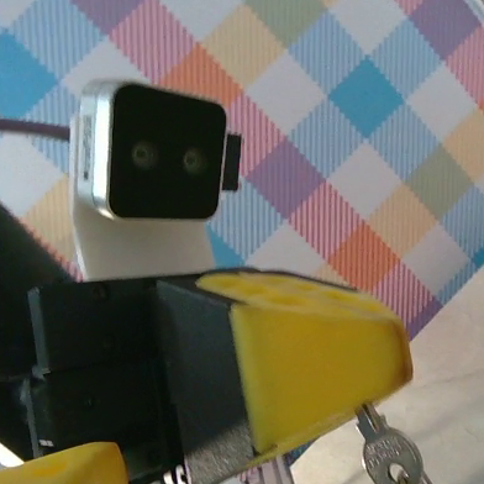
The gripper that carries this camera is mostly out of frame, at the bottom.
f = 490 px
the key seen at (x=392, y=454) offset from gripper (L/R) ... Right: 2 centimeters.
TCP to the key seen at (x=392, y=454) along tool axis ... 2 centimeters.
